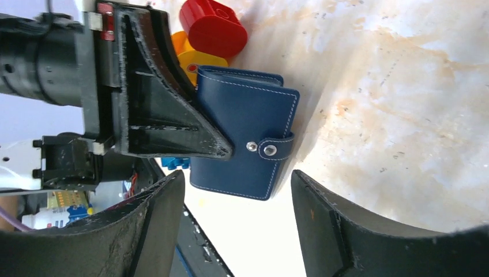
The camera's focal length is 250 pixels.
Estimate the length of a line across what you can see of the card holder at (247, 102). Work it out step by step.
True size ≈ 10.5 cm
Edge pixels: (233, 194), (250, 71)
Size in the image = √((250 - 233)² + (194 - 71)²) = 124 px
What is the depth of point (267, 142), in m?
0.190
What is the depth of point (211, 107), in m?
0.188
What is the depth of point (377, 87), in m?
0.162
